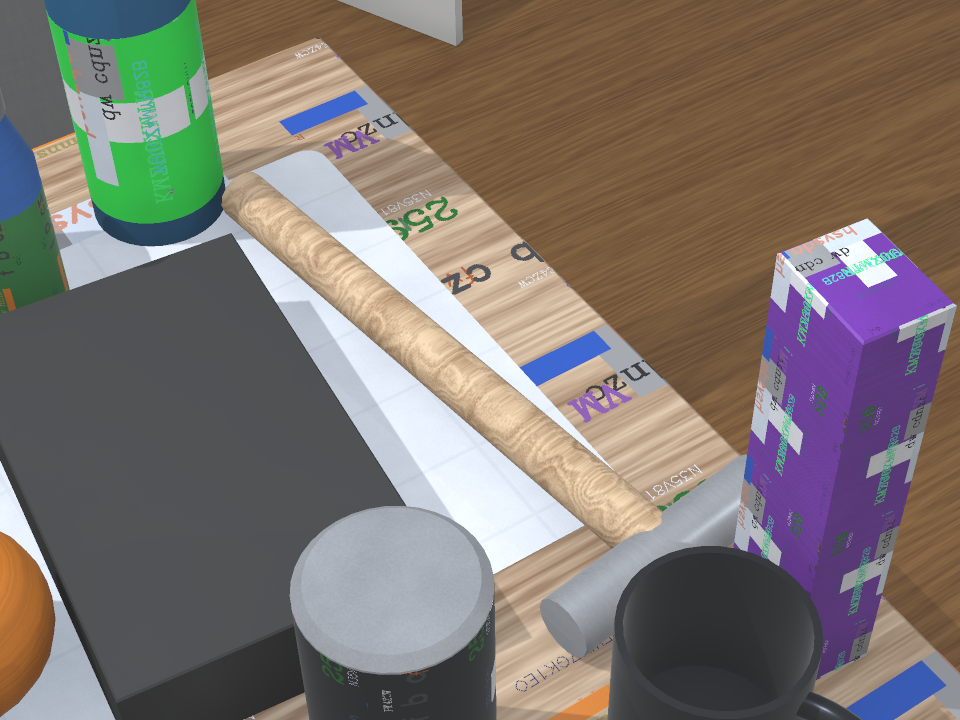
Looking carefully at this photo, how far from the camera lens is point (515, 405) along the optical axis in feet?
2.42

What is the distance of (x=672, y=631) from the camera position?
651 mm

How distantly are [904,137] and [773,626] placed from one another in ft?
4.45

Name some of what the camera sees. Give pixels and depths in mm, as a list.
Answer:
- hammer [500,421]: 734 mm

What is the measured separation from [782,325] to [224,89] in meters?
0.45

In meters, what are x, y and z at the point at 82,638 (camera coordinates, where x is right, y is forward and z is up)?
(-0.153, 0.666, -0.107)

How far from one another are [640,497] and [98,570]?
0.708 feet

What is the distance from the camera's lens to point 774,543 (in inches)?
24.88

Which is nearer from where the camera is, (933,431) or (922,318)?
(922,318)

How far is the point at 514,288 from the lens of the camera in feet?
2.70

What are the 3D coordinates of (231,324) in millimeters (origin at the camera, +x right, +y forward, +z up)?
(-106, 743, 15)

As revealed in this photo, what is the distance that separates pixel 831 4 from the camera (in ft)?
6.78

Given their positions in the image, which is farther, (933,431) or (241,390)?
(933,431)

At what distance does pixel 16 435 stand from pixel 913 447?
35.4cm

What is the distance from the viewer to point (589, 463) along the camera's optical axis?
714mm

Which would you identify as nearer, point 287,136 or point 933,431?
point 287,136

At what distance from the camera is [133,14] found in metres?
0.75

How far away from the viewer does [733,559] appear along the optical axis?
0.62 metres
